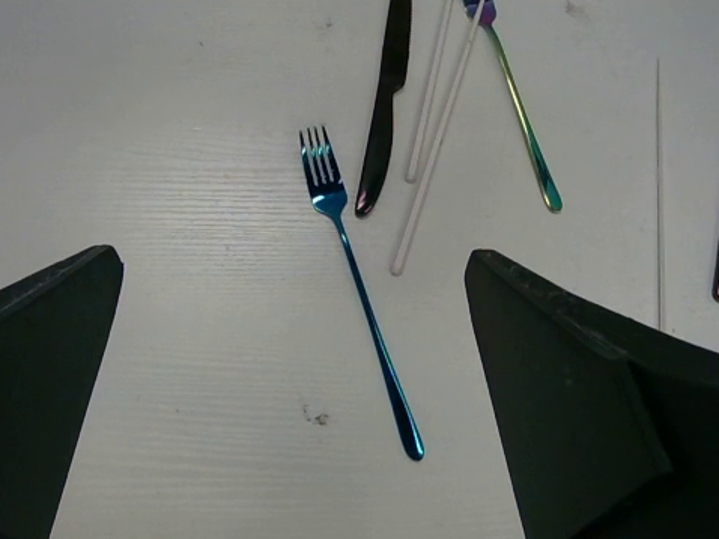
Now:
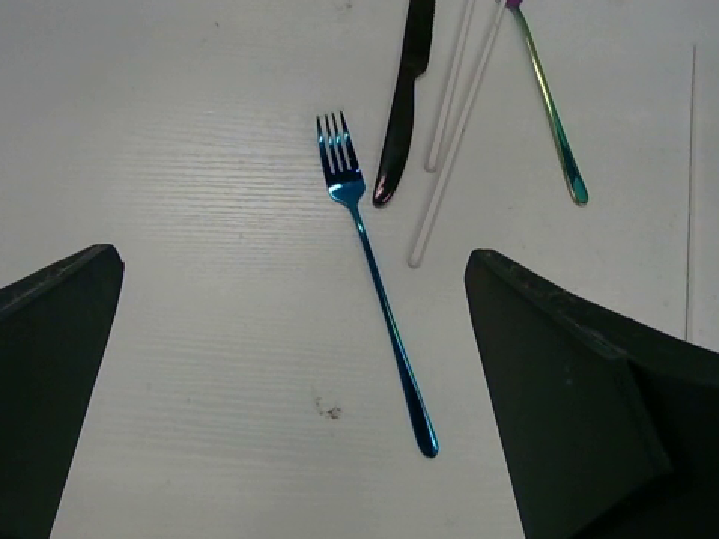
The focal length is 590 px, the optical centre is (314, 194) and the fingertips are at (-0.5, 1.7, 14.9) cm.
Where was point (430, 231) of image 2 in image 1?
[412, 240]
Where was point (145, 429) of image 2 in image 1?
[134, 441]
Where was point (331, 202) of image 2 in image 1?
[315, 213]
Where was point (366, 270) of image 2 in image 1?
[350, 279]
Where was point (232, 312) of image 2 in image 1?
[219, 322]
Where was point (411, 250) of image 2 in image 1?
[393, 259]
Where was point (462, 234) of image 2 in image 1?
[442, 242]
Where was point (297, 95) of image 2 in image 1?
[279, 111]
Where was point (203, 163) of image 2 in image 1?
[190, 177]
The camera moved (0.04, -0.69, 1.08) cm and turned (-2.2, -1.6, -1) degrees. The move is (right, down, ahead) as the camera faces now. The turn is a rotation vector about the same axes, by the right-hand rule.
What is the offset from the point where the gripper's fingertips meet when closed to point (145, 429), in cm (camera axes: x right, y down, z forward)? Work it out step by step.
Match in image 1: (134, 441)
Lens distortion: small
Corrected for the turn = (134, 441) rotated by (2.2, 1.6, 1) degrees = (150, 410)
Shift in y = 410 - 429 = -19 px
Pixels from centre = 410 - 194 = 216 px
Depth = (focal length * move down - pixels from centre * move ahead) / shift = (590 * (-0.69) - 216 * 1.08) / (-19) = (-407.1 - 233.28) / (-19) = -640.38 / (-19) = 33.7 cm
Right of the camera: about -9.8 cm
Down from the camera: about 13.6 cm
From the fingertips = (right, down, depth) - fingertips = (-9.8, 13.6, 33.7) - (-0.5, 1.7, 14.9) = (-9.3, 11.9, 18.8) cm
Would the fingertips close on that exact spot? no
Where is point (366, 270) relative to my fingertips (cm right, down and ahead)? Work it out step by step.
Match in image 1: (350, 279)
Lens distortion: small
Corrected for the turn = (350, 279) rotated by (2.2, 1.6, 1) degrees = (365, 257)
Shift in y = 257 - 270 = -13 px
Pixels from centre = 257 - 194 = 63 px
Depth = (focal length * move down - pixels from centre * move ahead) / shift = (590 * (-0.69) - 63 * 1.08) / (-13) = (-407.1 - 68.04) / (-13) = -475.14 / (-13) = 36.5 cm
Right of the camera = (x - centre x) * depth / focal length = (366 - 314) * 36.5 / 590 = 3.2 cm
Down from the camera = (y - centre y) * depth / focal length = (270 - 194) * 36.5 / 590 = 4.7 cm
From the fingertips = (right, down, depth) - fingertips = (3.2, 4.7, 36.5) - (-0.5, 1.7, 14.9) = (3.7, 3.0, 21.6) cm
Would the fingertips close on that exact spot? no
